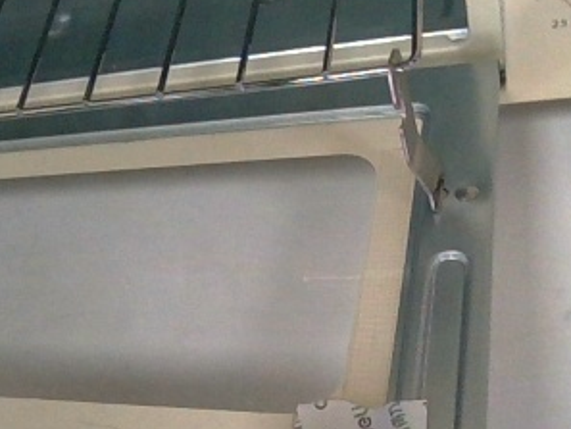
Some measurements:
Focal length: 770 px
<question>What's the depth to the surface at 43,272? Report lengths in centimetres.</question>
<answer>29.4 centimetres.</answer>
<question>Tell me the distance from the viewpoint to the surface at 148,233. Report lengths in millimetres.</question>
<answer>290 millimetres.</answer>
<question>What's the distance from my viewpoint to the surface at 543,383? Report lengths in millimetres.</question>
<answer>220 millimetres.</answer>
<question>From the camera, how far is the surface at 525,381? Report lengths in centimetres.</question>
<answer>22.2 centimetres.</answer>
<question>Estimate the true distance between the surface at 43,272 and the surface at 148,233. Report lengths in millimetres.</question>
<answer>46 millimetres.</answer>
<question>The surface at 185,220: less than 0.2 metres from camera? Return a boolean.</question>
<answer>False</answer>
